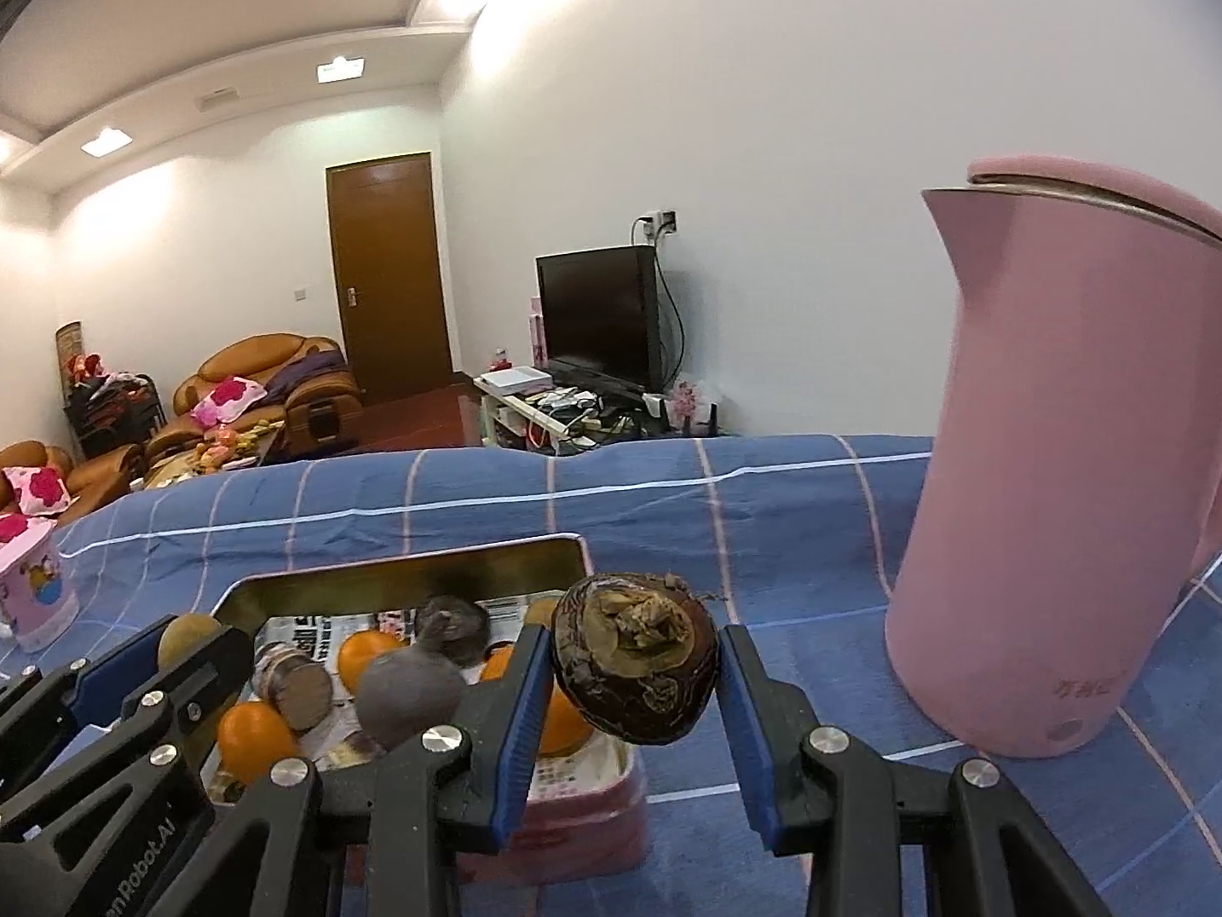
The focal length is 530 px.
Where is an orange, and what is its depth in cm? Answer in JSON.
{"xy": [347, 665], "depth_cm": 20.2}
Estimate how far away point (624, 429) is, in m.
1.455
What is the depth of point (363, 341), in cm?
370.8
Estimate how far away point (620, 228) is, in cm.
169.6
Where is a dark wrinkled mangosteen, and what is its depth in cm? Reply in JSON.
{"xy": [635, 642], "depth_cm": 10.4}
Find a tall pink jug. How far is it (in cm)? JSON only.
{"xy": [1066, 527], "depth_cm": 12.3}
